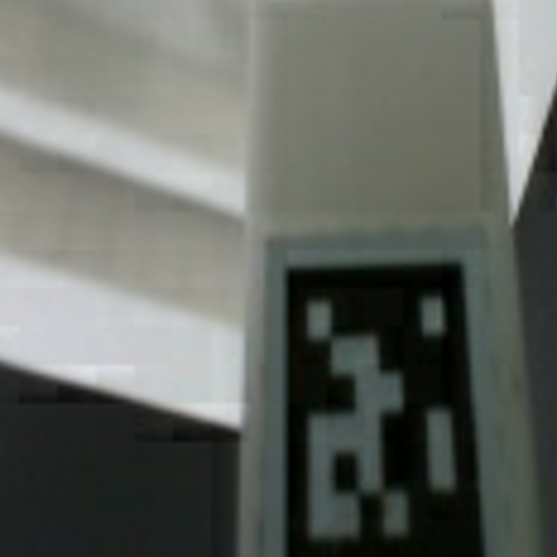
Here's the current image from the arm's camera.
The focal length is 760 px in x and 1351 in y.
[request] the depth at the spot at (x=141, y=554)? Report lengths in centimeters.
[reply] 26.9 cm
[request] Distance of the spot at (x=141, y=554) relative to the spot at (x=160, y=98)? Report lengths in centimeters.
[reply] 10.8 cm
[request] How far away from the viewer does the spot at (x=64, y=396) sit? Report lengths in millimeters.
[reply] 243 mm
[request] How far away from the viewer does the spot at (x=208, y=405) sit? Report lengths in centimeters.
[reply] 20.5 cm
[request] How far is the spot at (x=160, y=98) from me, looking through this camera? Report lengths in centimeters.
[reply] 20.0 cm
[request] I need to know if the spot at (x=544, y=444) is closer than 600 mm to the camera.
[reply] yes
